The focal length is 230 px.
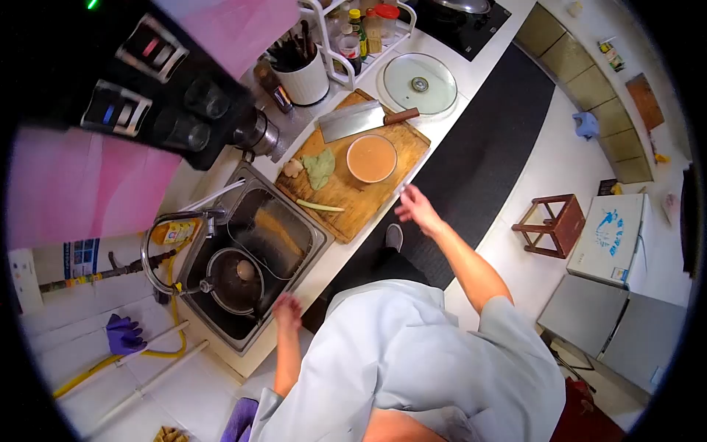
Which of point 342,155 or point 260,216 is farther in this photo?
point 260,216

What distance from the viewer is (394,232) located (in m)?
1.459

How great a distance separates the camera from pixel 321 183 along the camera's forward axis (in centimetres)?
67.1

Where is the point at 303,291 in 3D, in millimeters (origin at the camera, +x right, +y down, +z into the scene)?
(-161, 233, 714)

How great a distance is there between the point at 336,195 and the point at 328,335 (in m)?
0.423

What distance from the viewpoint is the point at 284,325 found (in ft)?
1.787

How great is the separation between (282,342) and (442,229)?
49.0 cm

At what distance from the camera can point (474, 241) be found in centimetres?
144.9

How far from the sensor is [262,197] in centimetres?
84.5

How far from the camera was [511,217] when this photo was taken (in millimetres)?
1394

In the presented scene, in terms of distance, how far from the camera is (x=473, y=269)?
0.436 metres

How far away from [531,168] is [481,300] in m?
1.563

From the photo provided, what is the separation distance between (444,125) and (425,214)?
0.388m

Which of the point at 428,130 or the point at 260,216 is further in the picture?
the point at 260,216

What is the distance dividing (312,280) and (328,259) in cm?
9.0

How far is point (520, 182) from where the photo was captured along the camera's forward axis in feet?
4.454

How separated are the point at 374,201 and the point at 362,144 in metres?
0.171

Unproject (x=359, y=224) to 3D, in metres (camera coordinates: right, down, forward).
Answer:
(0.020, 0.011, 0.690)

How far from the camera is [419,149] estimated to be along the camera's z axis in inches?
26.36

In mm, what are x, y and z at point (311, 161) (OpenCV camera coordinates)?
(-126, -182, 674)
